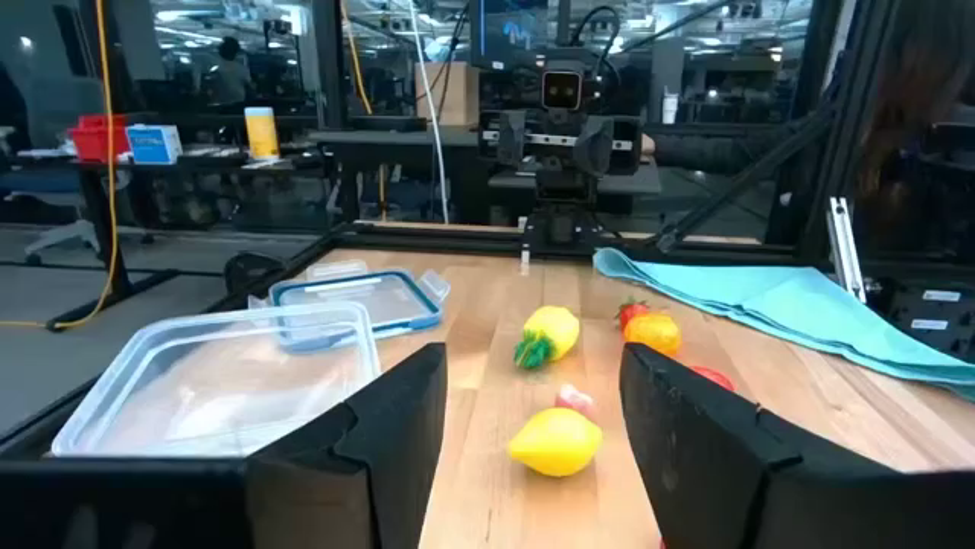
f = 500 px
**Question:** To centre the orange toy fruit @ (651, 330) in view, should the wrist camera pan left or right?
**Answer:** right

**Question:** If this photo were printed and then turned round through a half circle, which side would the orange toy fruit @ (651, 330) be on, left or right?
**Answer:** left

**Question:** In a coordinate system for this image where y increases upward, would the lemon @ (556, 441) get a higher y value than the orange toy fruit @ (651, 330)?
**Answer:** no

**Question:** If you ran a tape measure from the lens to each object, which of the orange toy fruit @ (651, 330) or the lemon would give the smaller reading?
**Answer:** the lemon

